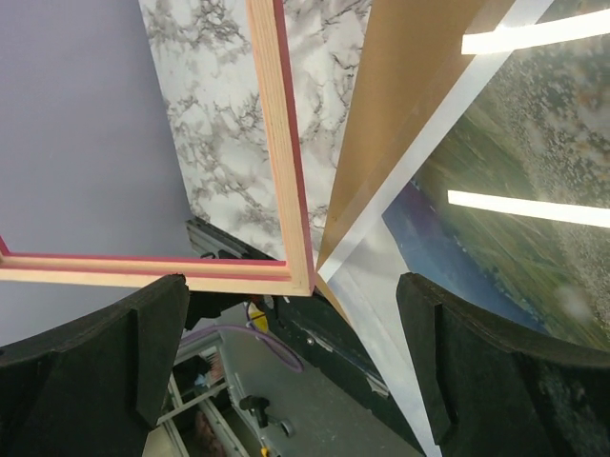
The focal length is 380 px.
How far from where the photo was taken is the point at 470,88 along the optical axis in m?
0.22

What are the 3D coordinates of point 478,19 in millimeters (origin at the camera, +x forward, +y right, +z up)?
(206, 95, 118)

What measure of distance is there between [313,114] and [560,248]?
0.790 ft

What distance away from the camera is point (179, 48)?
580mm

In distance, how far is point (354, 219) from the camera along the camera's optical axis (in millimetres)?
351

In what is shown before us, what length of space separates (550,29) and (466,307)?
162 millimetres

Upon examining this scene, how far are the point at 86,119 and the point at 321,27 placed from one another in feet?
1.90

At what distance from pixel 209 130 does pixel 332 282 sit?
12.97 inches

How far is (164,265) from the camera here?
319 mm

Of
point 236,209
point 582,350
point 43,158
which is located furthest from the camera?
point 43,158

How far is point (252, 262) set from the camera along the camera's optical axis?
0.31 metres

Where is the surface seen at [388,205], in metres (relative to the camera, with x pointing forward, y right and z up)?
(0.308, 0.066, 0.021)

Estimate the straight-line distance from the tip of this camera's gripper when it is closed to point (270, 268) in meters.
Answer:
0.15

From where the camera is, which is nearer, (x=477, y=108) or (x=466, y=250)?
(x=477, y=108)

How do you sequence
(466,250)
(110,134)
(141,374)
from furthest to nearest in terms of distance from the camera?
(110,134) > (466,250) > (141,374)

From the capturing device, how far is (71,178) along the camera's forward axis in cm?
70.8

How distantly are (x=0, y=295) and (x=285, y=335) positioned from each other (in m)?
0.55

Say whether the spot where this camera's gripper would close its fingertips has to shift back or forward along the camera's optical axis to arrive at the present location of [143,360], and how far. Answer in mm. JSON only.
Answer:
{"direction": "back", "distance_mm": 43}

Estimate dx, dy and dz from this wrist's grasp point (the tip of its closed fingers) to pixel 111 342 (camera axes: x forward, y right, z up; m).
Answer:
(-0.060, -0.041, -0.007)

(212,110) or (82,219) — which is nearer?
(212,110)

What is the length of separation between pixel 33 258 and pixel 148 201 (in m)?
0.45

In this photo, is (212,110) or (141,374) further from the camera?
(212,110)

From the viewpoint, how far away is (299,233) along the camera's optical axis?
26.5 cm

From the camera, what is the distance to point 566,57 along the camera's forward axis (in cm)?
17.9

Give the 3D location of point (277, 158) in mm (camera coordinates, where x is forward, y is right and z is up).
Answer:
(247, -20, 47)

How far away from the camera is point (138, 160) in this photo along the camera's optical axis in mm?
770

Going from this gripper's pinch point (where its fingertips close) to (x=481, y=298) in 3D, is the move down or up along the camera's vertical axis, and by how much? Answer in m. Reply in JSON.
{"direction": "down", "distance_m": 0.028}
